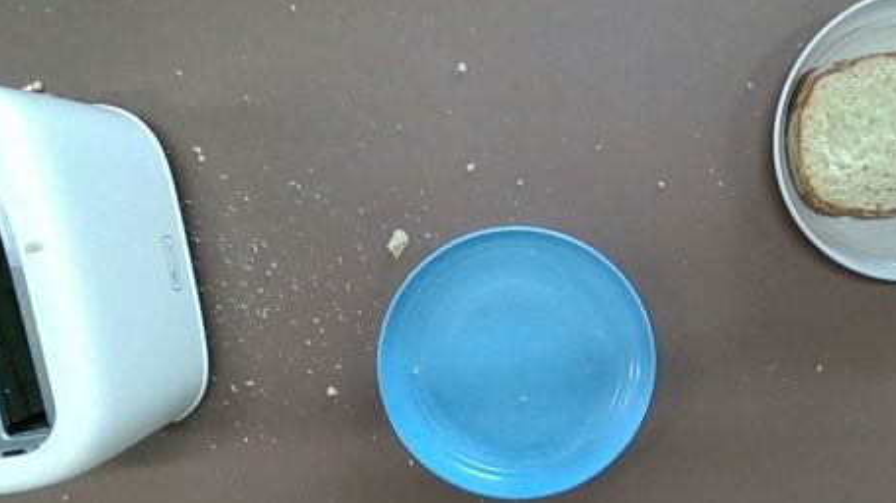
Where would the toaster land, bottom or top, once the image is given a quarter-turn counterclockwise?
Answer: bottom
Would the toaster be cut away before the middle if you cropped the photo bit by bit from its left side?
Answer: yes
